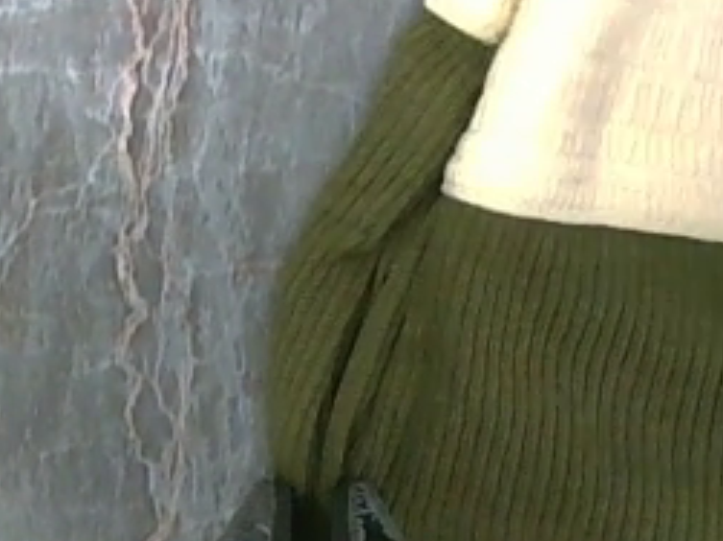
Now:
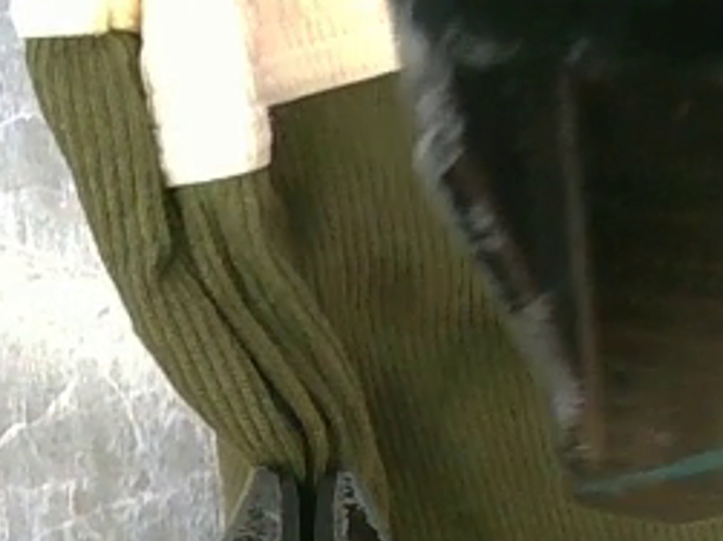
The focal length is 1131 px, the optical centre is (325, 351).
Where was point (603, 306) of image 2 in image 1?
moved
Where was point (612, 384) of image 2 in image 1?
moved
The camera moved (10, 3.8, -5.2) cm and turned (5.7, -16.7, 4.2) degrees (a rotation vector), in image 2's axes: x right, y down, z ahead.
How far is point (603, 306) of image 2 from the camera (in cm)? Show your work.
Same point in image 1: it moved, so can't triangulate
Depth by eye ~ 7.9 cm
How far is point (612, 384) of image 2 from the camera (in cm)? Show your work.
Same point in image 1: it moved, so can't triangulate
Depth by eye ~ 9.1 cm
